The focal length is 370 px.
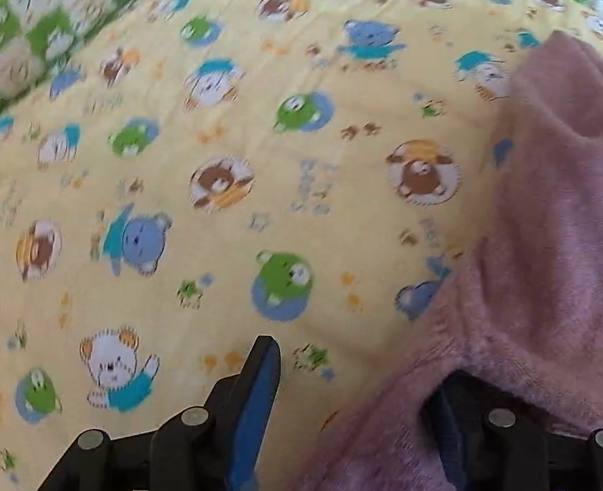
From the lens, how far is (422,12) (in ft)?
0.587

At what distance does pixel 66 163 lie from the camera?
0.181 metres

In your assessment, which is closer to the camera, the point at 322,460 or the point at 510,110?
the point at 322,460

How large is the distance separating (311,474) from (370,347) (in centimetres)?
5.0

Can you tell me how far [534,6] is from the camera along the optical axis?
6.90 inches

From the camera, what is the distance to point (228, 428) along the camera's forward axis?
0.255 feet

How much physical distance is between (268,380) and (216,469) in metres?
0.039

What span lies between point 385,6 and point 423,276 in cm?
16.2

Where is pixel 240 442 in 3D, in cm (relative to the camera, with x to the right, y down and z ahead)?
(-1.6, 4.6, 7.8)

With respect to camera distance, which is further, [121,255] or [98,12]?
[98,12]

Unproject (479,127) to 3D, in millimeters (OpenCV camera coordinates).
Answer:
(81, -55, 150)

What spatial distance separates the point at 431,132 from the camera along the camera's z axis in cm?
15.4

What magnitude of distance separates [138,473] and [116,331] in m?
0.079

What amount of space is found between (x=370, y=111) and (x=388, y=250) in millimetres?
68

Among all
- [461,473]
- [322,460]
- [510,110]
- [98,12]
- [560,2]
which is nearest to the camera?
[461,473]

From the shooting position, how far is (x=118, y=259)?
148 millimetres

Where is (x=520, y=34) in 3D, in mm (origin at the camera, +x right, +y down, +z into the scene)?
(130, -132, 170)

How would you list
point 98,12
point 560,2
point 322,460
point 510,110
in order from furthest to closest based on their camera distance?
point 98,12 > point 560,2 > point 510,110 > point 322,460

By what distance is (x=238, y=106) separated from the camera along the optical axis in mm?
174

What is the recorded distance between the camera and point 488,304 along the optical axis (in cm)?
10.2

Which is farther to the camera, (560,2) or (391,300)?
(560,2)

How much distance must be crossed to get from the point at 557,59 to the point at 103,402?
265 mm

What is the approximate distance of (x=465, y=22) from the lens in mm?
175
